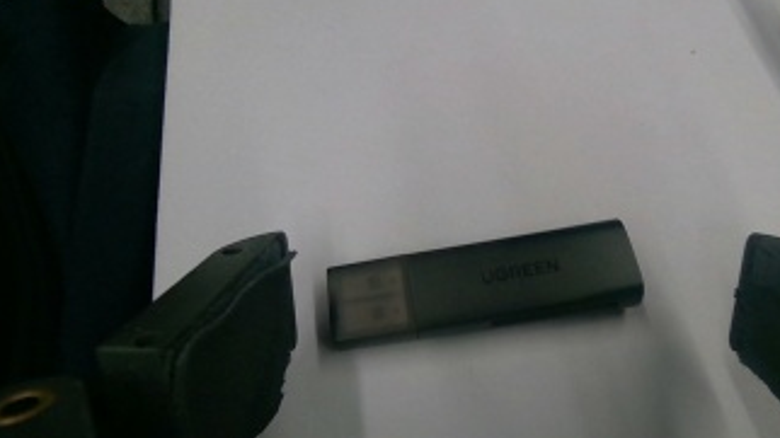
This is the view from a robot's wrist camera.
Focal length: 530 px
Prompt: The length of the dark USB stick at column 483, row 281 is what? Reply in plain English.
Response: That's around 62 mm.

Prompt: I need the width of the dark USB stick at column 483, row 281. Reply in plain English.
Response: About 16 mm across.

